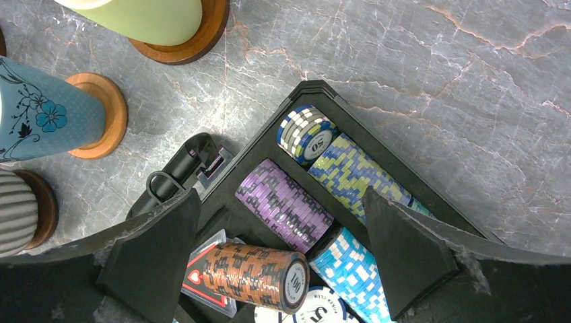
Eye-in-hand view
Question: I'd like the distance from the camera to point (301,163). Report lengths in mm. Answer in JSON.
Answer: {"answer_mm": 222}

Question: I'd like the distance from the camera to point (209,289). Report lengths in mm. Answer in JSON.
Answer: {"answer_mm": 239}

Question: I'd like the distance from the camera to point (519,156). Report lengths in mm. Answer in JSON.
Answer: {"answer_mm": 241}

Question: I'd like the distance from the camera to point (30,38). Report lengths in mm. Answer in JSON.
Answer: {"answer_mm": 316}

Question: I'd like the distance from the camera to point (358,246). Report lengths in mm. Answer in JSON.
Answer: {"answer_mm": 209}

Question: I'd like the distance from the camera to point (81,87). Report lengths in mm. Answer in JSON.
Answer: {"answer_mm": 299}

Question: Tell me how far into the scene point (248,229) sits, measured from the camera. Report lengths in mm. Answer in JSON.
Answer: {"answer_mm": 238}

